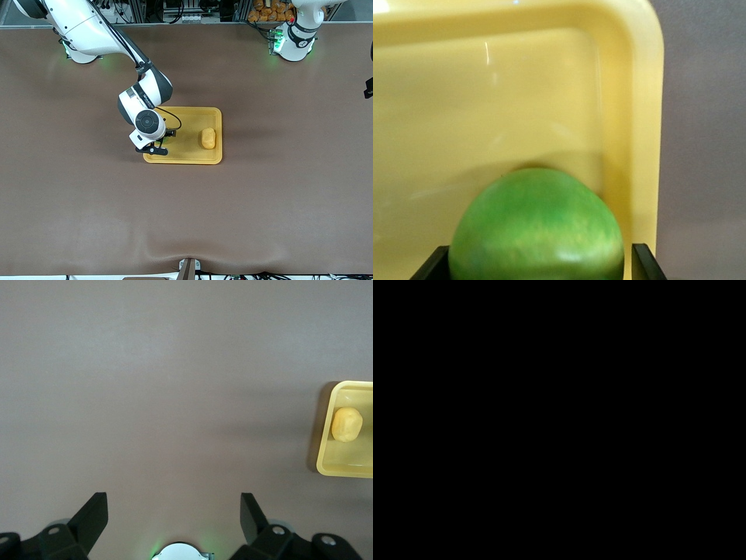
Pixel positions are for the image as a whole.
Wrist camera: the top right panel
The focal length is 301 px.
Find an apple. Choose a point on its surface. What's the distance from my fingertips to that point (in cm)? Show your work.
Where the fingertips would meet: at (543, 249), depth ≈ 16.4 cm
Apple: at (536, 244), depth ≈ 11.4 cm
Forward = object depth - fingertip depth = 11.4 - 16.4 = -5.0 cm
Right of the fingertips ≈ 0.0 cm
Down from the fingertips ≈ -2.0 cm
Straight-line distance = √(forward² + right² + down²) = √((-5.0)² + 0.0² + (-2.0)²) = 5.4 cm
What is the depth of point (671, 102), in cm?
16.3
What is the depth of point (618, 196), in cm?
16.0
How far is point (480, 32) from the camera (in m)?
0.133
